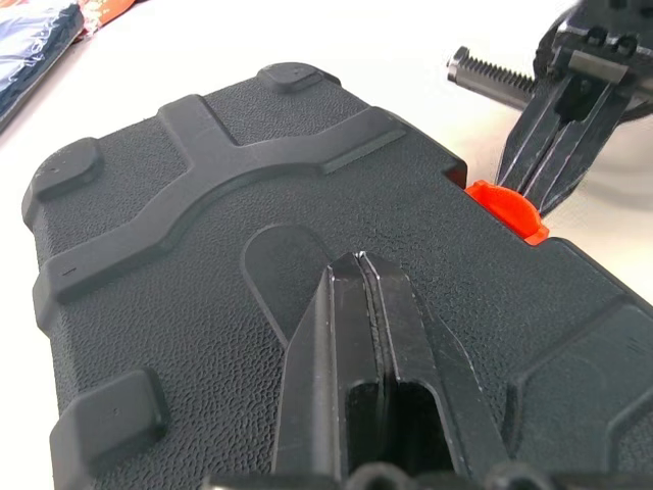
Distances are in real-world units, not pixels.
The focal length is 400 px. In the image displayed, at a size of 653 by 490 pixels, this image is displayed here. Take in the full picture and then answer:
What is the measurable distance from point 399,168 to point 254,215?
2.11 inches

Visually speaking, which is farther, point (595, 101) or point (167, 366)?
point (595, 101)

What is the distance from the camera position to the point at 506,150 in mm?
144

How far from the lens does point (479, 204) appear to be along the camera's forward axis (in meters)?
0.125

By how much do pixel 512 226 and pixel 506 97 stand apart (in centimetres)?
9.2

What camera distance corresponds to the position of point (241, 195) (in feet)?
0.471

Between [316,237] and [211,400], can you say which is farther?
[316,237]

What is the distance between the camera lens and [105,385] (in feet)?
0.348

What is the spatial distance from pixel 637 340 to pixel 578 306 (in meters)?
0.016

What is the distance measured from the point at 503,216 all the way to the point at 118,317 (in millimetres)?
123

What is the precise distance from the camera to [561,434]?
8.7 centimetres

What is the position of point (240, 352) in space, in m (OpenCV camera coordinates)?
(-0.023, 0.028, 0.107)

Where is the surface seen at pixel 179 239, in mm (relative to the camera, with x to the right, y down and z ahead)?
(-48, -2, 133)

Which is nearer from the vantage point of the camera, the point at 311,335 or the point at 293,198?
the point at 311,335

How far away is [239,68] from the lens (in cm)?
29.3

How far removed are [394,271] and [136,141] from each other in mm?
147

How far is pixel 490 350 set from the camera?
0.318 ft

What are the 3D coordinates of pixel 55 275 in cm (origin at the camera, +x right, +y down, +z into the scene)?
(-8.7, 0.9, 13.0)

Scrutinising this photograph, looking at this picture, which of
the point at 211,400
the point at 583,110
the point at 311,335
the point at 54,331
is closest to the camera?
the point at 311,335

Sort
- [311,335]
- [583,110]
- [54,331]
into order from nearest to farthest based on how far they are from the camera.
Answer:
[311,335] → [54,331] → [583,110]

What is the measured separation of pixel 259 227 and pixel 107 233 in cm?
5.5

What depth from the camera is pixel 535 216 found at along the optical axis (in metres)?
0.121

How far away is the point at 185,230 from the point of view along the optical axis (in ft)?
0.444
